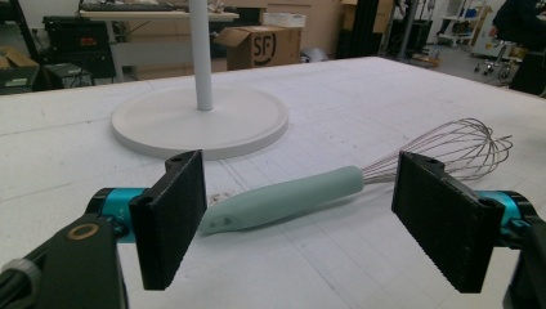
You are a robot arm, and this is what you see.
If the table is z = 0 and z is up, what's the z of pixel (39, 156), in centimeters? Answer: Its height is 0.0 cm.
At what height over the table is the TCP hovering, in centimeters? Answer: The tips are 8.4 cm up.
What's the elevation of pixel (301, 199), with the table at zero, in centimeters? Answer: It's 1.7 cm up.
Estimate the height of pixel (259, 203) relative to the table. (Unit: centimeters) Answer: Its height is 1.9 cm.
